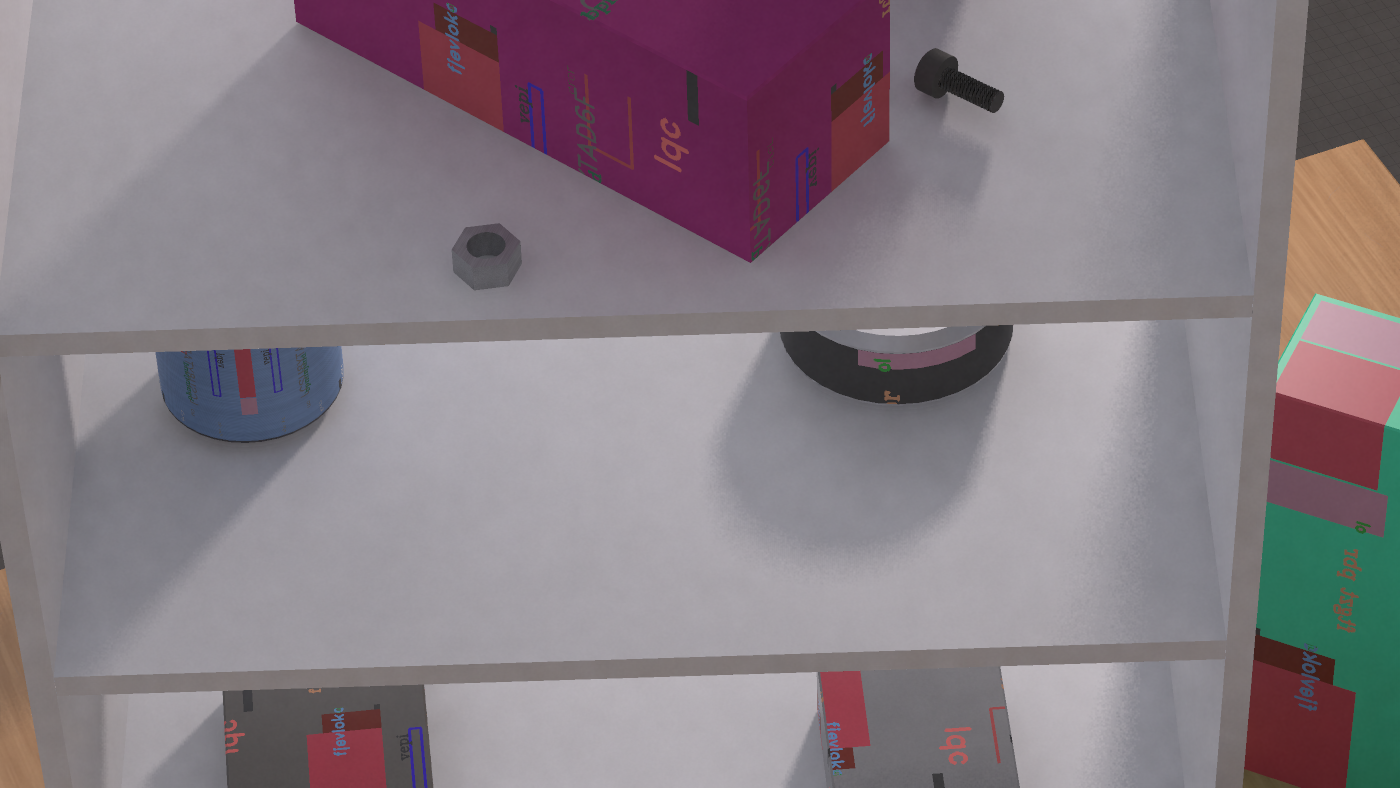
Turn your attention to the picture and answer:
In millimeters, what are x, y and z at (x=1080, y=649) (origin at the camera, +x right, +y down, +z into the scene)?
(130, 87, 1663)

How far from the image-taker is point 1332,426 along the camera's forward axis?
1899mm

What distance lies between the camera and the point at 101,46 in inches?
64.79

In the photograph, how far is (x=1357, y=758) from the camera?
2023mm

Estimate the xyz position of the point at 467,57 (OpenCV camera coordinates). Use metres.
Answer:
(-0.076, -0.110, 1.597)

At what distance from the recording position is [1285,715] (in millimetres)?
2024

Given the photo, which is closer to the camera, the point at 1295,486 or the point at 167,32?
the point at 167,32

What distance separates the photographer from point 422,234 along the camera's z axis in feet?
5.170

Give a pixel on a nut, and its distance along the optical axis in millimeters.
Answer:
(485,245), 1565 millimeters

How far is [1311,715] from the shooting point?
2.017 meters

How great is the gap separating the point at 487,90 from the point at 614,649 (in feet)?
0.662

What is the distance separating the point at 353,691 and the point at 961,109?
370 millimetres

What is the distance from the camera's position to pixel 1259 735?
6.693ft

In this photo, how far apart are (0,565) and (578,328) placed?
151.1 centimetres

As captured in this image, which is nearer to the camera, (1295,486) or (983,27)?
(983,27)

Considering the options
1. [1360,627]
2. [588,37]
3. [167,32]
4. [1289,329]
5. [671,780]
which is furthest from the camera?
[1289,329]

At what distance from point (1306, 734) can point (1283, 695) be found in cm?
2.2

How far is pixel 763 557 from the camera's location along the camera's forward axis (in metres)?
1.694
